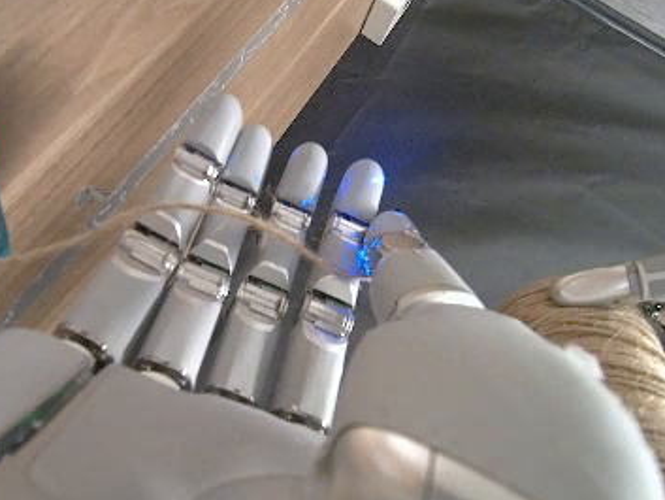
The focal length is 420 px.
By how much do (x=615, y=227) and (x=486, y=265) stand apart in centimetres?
26.0

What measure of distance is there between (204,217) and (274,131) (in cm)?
51.9

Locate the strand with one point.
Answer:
[266, 223]

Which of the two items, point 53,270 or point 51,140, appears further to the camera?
point 53,270

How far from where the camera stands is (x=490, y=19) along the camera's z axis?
942 mm

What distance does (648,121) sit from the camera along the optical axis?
933 millimetres

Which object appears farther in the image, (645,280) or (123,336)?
(645,280)

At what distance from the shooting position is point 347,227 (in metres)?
0.136

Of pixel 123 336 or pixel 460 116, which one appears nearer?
pixel 123 336

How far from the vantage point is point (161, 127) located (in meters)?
0.281

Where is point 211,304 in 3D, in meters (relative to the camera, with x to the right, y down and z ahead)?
(-0.033, 0.014, 0.108)

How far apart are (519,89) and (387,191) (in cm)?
35.8

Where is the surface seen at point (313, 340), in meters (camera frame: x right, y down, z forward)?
(-0.006, 0.023, 0.114)

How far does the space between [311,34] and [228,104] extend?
437mm

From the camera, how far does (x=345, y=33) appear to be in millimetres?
725

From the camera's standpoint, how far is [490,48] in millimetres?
914

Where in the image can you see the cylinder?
(643, 406)

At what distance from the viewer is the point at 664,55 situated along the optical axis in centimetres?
101.2

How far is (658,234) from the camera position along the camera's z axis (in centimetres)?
82.7
